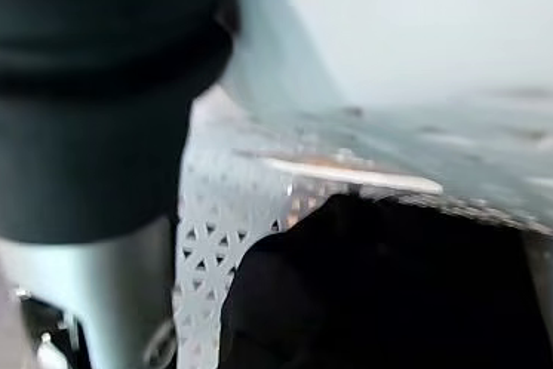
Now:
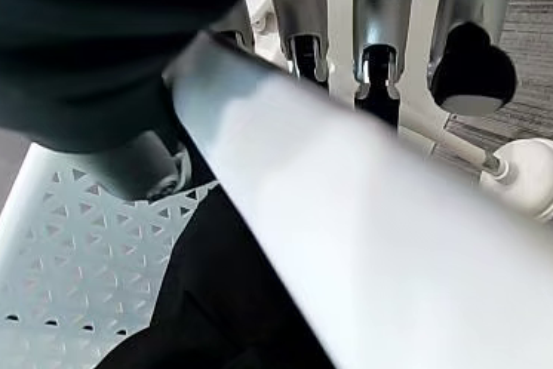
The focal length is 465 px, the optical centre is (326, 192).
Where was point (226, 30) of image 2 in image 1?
on the gripper
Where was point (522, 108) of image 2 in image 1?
hidden
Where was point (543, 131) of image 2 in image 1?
hidden
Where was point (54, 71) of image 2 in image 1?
on the gripper
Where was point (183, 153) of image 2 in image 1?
on the gripper
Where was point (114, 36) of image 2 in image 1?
on the gripper
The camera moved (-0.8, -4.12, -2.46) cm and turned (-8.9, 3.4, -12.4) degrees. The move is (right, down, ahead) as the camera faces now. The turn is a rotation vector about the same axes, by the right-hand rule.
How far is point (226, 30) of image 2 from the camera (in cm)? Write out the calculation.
Same point in image 1: it moves with the camera, so can't triangulate
Depth by eye ≈ 9.4 cm
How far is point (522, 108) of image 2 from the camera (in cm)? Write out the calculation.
Same point in image 1: hidden, so can't triangulate
Depth by eye ≈ 75.5 cm
